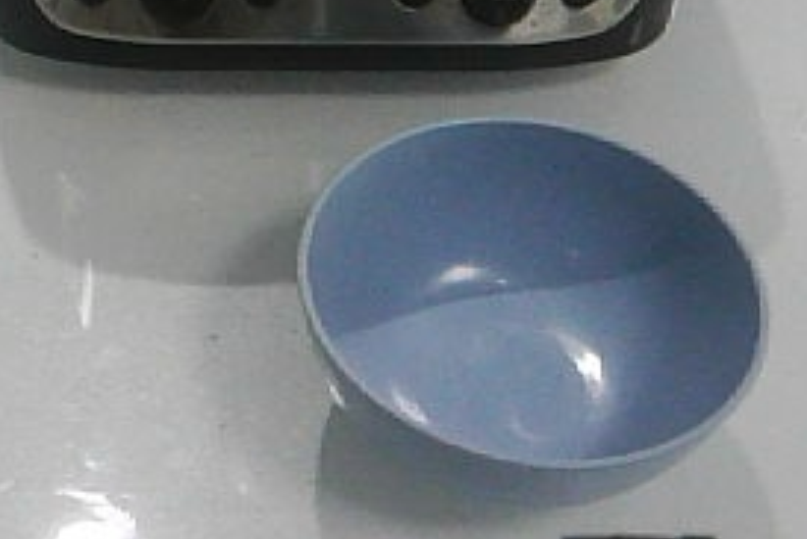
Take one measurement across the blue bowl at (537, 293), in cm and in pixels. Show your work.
Real span ≈ 13.2 cm
Edges: (310, 221), (751, 368)
Apparent span = √((751 - 310)² + (368 - 221)²) = 465 px
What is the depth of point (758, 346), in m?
0.398
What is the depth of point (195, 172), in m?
0.519
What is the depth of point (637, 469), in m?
0.380
